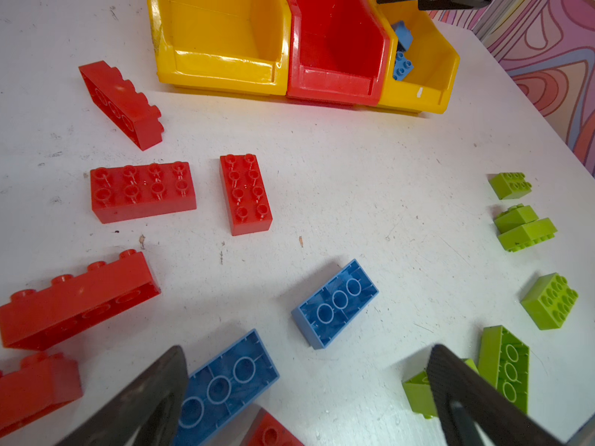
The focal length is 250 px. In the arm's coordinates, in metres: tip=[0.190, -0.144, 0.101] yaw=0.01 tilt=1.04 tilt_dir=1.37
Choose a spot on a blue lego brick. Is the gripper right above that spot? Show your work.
Blue lego brick: at (227, 384)
Going straight down, the gripper lands at: (263, 370)
Gap right in the image ≈ -0.020 m
Gap up in the image ≈ -0.007 m
Image right, in the arm's axes = (cos(yaw), sin(yaw)) = (cos(0.01), sin(0.01)) = (1.000, 0.010)
Image up, in the arm's axes = (-sin(yaw), cos(yaw)) = (-0.010, 1.000)
Move = gap right × image right + gap up × image up = -0.020 × (1.000, 0.010) + (-0.007) × (-0.010, 1.000) = (-0.020, -0.007) m
New position = tip + move = (0.190, -0.144) + (-0.020, -0.007) = (0.170, -0.151) m
Length of the move = √((-0.020)² + (-0.007)²) = 0.021 m
Lined up (within 0.02 m)? 0.021 ≥ 0.02, so no
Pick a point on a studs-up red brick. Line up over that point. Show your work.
Studs-up red brick: at (142, 191)
Going straight down, the gripper lands at: (263, 370)
Gap right in the image ≈ -0.097 m
Gap up in the image ≈ 0.106 m
Image right, in the arm's axes = (cos(yaw), sin(yaw)) = (cos(0.01), sin(0.01)) = (1.000, 0.010)
Image up, in the arm's axes = (-sin(yaw), cos(yaw)) = (-0.010, 1.000)
Move = gap right × image right + gap up × image up = -0.097 × (1.000, 0.010) + 0.106 × (-0.010, 1.000) = (-0.098, 0.105) m
New position = tip + move = (0.190, -0.144) + (-0.098, 0.105) = (0.092, -0.039) m
Length of the move = √((-0.098)² + 0.105²) = 0.144 m
Lined up before moving (within 0.02 m)? 0.144 ≥ 0.02, so no
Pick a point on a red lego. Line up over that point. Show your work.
Red lego: at (43, 316)
Going straight down, the gripper lands at: (263, 370)
Gap right in the image ≈ -0.115 m
Gap up in the image ≈ 0.021 m
Image right, in the arm's axes = (cos(yaw), sin(yaw)) = (cos(0.01), sin(0.01)) = (1.000, 0.010)
Image up, in the arm's axes = (-sin(yaw), cos(yaw)) = (-0.010, 1.000)
Move = gap right × image right + gap up × image up = -0.115 × (1.000, 0.010) + 0.021 × (-0.010, 1.000) = (-0.115, 0.020) m
New position = tip + move = (0.190, -0.144) + (-0.115, 0.020) = (0.075, -0.124) m
Length of the move = √((-0.115)² + 0.020²) = 0.117 m
Lined up before moving (within 0.02 m)? 0.117 ≥ 0.02, so no
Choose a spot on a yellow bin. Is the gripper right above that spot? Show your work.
Yellow bin: at (221, 42)
Going straight down, the gripper lands at: (263, 370)
Gap right in the image ≈ -0.078 m
Gap up in the image ≈ 0.330 m
Image right, in the arm's axes = (cos(yaw), sin(yaw)) = (cos(0.01), sin(0.01)) = (1.000, 0.010)
Image up, in the arm's axes = (-sin(yaw), cos(yaw)) = (-0.010, 1.000)
Move = gap right × image right + gap up × image up = -0.078 × (1.000, 0.010) + 0.330 × (-0.010, 1.000) = (-0.081, 0.329) m
New position = tip + move = (0.190, -0.144) + (-0.081, 0.329) = (0.109, 0.185) m
Length of the move = √((-0.081)² + 0.329²) = 0.339 m
Lined up (within 0.02 m)? 0.339 ≥ 0.02, so no
